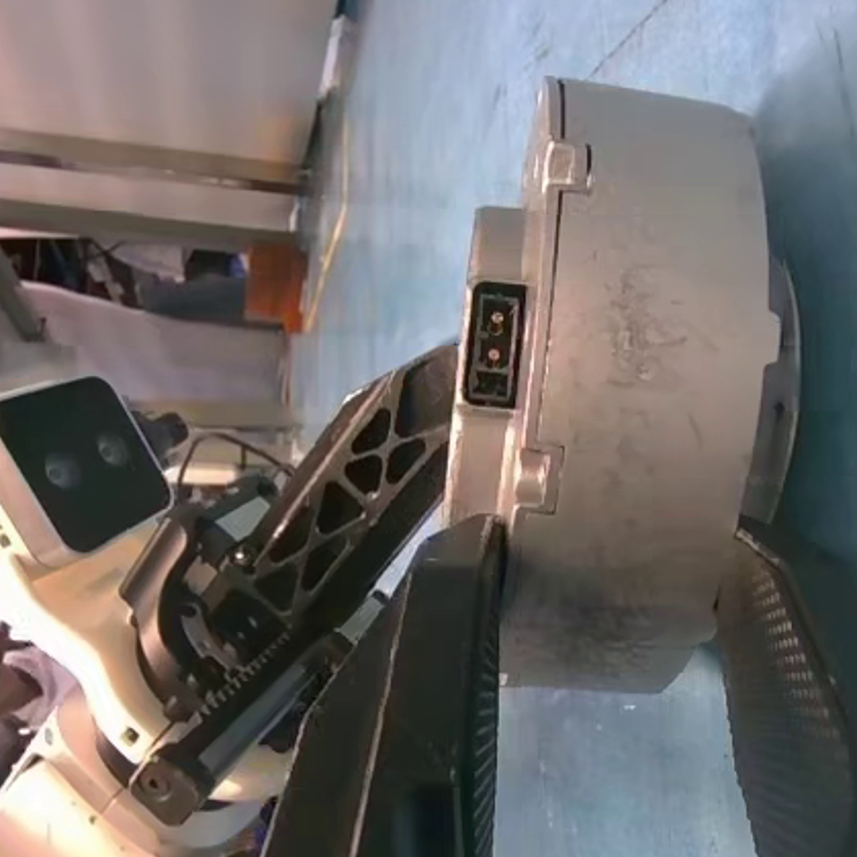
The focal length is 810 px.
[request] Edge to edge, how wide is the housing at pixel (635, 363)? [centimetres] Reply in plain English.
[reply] Edge to edge, the housing at pixel (635, 363) spans 3.7 centimetres.
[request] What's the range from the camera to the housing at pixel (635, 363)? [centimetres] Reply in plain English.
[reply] The housing at pixel (635, 363) has a depth from the camera of 8.9 centimetres.
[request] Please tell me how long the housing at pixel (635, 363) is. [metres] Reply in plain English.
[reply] Judging from the image, the housing at pixel (635, 363) is about 0.079 metres long.
